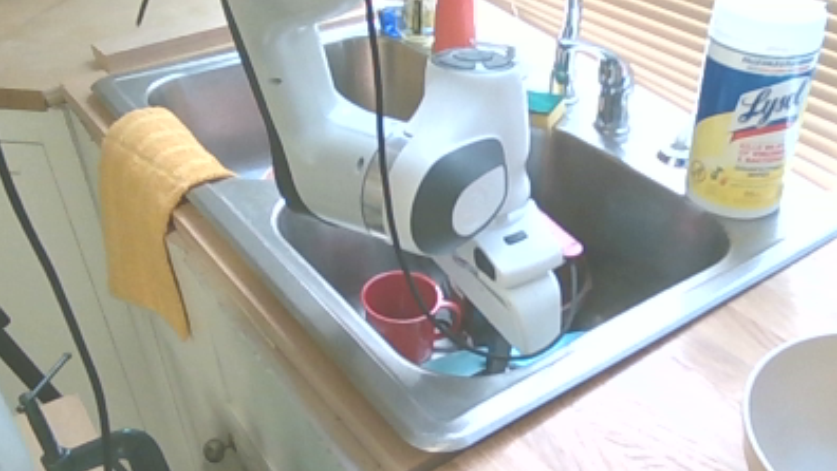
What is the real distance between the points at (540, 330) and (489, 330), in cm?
10.3
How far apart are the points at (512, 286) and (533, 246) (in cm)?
3.9
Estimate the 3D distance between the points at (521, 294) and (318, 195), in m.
0.189
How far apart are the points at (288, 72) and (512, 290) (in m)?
0.255
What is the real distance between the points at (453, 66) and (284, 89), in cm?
12.9
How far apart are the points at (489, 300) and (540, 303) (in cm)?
7.1
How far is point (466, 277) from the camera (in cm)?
80.2
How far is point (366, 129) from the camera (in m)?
0.632
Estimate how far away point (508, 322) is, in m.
0.744
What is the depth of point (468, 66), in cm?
63.2
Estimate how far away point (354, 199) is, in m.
0.623
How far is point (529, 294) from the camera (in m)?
0.706
